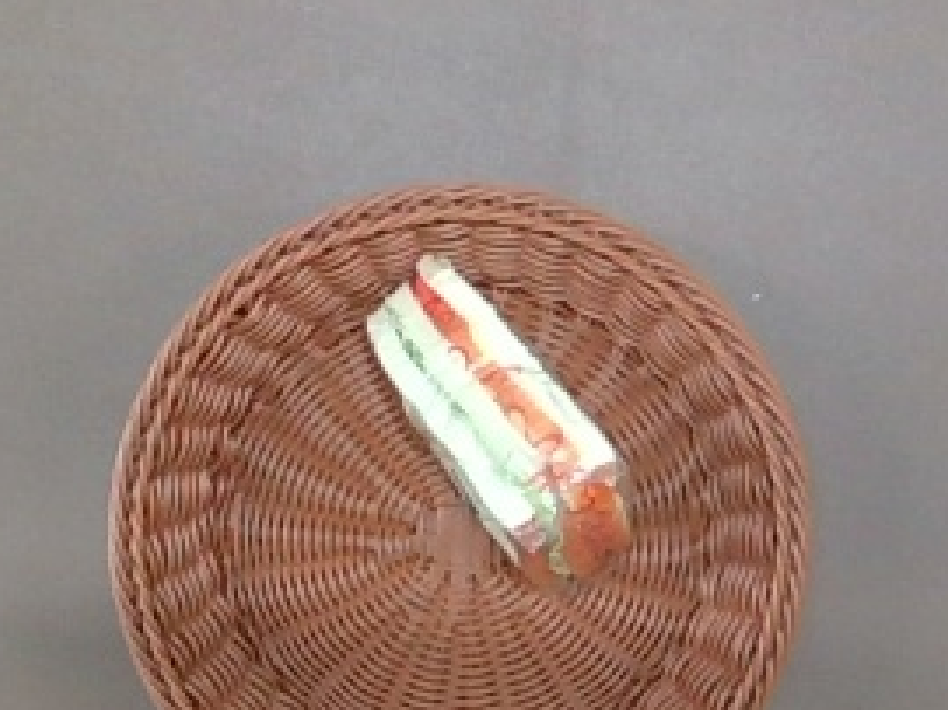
How wide does the hand have to open to take the sandwich seen at (498, 414)? Use a full sentence.
=> To fit around the sandwich seen at (498, 414), the fingers should spread 5.4 cm.
The sandwich seen at (498, 414): how long? Use a full sentence.
=> Physically, the sandwich seen at (498, 414) is about 14.4 cm in length.
Which is closer to the camera if you compare the sandwich seen at (498, 414) and the round reddish-brown basket seen at (295, 673)? Use a full sentence.
=> From the camera's viewpoint, the closer of the sandwich seen at (498, 414) and the round reddish-brown basket seen at (295, 673) is the sandwich.
The sandwich seen at (498, 414) and the round reddish-brown basket seen at (295, 673): distance? Use a full sentence.
=> Taking depth into account, the sandwich seen at (498, 414) and the round reddish-brown basket seen at (295, 673) are 17.1 cm apart.
